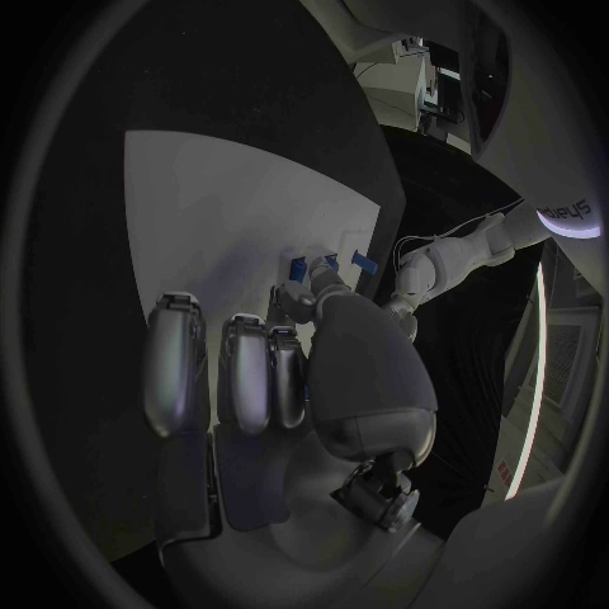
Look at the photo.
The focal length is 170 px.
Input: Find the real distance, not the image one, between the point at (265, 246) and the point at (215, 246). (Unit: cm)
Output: about 4.4cm
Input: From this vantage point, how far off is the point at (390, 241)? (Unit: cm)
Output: about 56.0cm
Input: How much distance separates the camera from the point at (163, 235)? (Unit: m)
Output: about 0.071m
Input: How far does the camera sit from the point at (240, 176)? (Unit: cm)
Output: about 9.3cm
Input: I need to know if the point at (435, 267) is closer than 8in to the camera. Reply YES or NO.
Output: NO
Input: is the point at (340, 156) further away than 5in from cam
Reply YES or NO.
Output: YES
